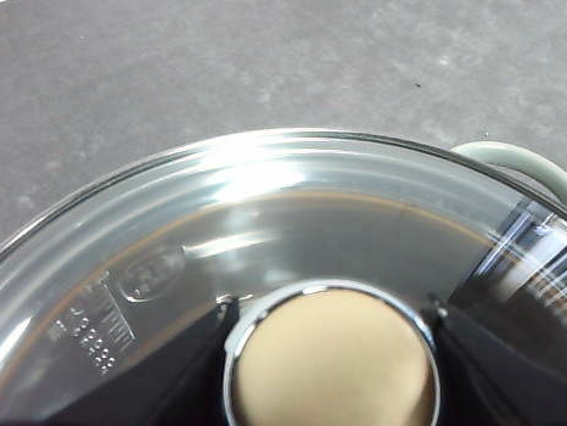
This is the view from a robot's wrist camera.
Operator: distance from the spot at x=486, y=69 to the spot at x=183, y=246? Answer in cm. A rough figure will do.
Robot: about 35 cm
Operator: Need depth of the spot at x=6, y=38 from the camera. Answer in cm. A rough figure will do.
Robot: about 49 cm
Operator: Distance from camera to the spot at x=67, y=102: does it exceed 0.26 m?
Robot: yes
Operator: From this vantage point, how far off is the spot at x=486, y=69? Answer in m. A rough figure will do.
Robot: about 0.45 m
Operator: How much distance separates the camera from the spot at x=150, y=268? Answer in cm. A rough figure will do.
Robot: about 20 cm
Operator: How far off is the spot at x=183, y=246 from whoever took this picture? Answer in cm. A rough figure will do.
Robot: about 20 cm
